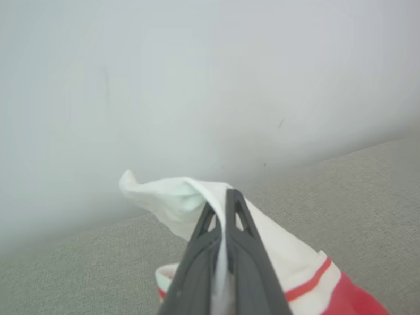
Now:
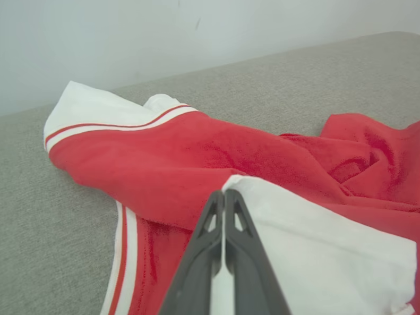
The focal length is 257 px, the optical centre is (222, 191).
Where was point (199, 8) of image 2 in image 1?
[287, 113]
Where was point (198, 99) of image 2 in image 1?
[296, 226]
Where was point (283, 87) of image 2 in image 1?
[383, 210]
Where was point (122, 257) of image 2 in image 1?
out of view
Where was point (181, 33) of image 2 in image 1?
[268, 134]
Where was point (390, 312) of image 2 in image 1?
out of view
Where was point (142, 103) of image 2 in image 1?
hidden
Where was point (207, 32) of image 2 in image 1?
[292, 131]
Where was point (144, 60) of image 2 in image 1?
[230, 158]
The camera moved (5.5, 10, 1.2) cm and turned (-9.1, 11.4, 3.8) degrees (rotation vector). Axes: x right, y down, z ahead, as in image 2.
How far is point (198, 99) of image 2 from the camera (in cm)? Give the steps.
In image 1: (296, 226)
Lens distortion: small
Without the rotation = (296, 226) rotated by (9.1, -11.4, -3.8) degrees = (243, 181)
Parallax in y = 181 - 99 = 82 px
Pixels from centre = 181 - 191 = -10 px
Depth = (focal length * move down - pixels from centre * move ahead) / parallax = (257 * 10 - (-10) * 1.2) / 82 = (2570 - (-12)) / 82 = 2582 / 82 = 31.5 cm
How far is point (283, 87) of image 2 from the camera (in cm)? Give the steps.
In image 1: (383, 210)
Lens distortion: small
Without the rotation = (383, 210) rotated by (9.1, -11.4, -3.8) degrees = (319, 161)
Parallax in y = 161 - 87 = 74 px
Pixels from centre = 161 - 191 = -30 px
Depth = (focal length * move down - pixels from centre * move ahead) / parallax = (257 * 10 - (-30) * 1.2) / 74 = (2570 - (-36)) / 74 = 2606 / 74 = 35.2 cm
